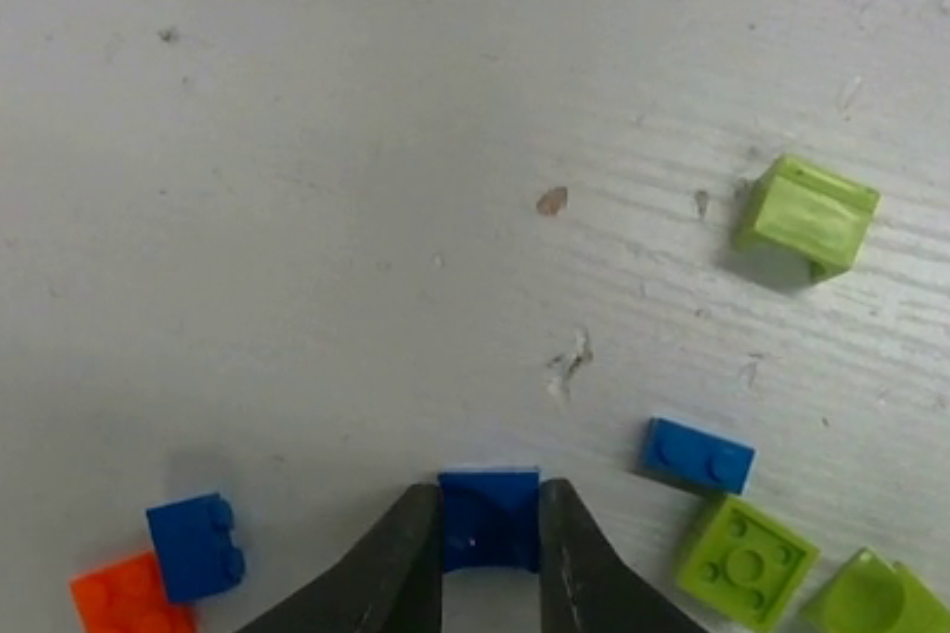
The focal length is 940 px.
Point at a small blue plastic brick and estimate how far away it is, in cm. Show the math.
Position in the image: (490, 525)
Opposite edges: (489, 471), (489, 565)
Size in the image = 565 - 471 = 94 px
Physical size ~ 1.5 cm
Distance from the camera = focal length * physical size / size in the image = 940 * 1.5 / 94 = 15.0 cm
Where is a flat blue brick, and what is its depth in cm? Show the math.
Position in the image: (700, 454)
Opposite edges: (646, 441), (746, 475)
Size in the image = sqrt((746 - 646)**2 + (475 - 441)**2) = 106 px
Physical size ~ 1.6 cm
Distance from the camera = focal length * physical size / size in the image = 940 * 1.6 / 106 = 14.2 cm
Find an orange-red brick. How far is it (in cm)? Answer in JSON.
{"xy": [128, 608], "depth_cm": 15.1}
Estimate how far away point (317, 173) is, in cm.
15.6
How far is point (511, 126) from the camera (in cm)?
15.5
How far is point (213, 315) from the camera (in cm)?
15.5
